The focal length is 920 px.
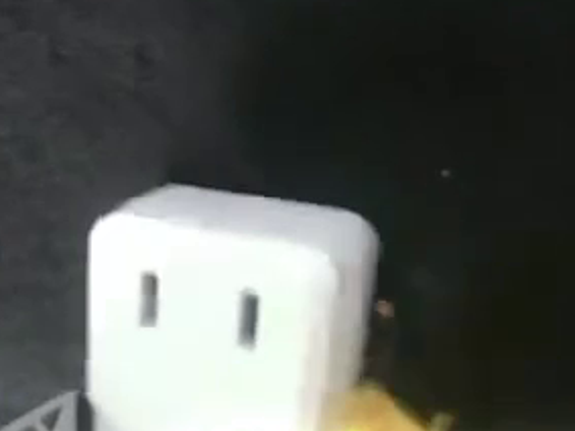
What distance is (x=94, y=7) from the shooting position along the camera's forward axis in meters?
0.12

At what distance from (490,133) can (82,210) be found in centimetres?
5.6

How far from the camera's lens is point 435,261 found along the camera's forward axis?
0.12 m

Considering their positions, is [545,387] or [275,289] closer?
[275,289]

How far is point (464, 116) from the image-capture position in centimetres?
11.9

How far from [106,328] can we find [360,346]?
0.114ft

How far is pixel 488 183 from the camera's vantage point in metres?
0.12

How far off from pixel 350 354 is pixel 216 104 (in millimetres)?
37

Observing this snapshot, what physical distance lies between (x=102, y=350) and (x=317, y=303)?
0.090ft

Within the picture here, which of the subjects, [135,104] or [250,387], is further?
[135,104]

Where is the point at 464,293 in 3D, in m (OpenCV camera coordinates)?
(0.023, 0.010, 0.125)

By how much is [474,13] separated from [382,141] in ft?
0.06

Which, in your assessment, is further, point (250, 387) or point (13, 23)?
point (13, 23)

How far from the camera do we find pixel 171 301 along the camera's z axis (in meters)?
0.10

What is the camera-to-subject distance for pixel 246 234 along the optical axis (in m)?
0.10

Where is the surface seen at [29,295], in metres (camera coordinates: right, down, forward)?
(-0.039, 0.012, 0.136)

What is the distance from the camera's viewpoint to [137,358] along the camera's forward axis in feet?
0.35

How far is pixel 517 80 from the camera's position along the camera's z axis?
117mm

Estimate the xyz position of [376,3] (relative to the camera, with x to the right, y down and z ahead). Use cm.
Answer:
(1.0, -2.5, 11.7)

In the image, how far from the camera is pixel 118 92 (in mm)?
125
